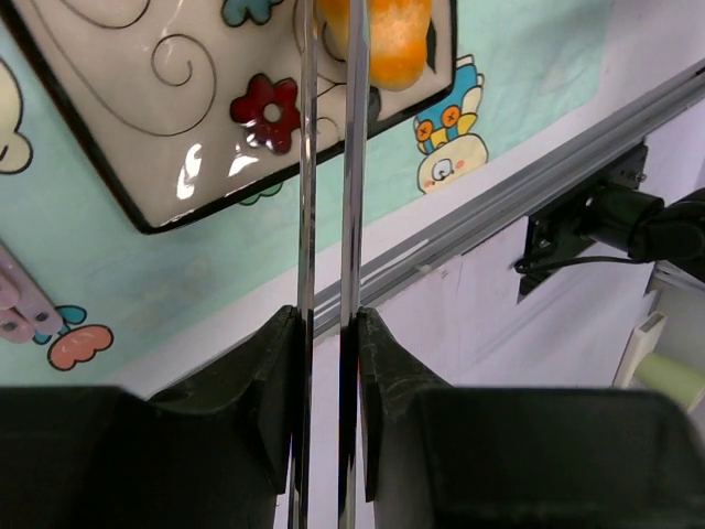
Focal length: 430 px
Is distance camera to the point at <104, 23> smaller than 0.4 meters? Yes.
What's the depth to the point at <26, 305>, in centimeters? ~20.2 centimeters.
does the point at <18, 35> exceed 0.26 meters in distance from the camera No.
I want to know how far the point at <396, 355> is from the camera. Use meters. ~0.098 meters.
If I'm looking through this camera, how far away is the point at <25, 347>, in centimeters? ~21.5 centimeters.
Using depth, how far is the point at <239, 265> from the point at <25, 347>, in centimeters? ~11.6 centimeters.
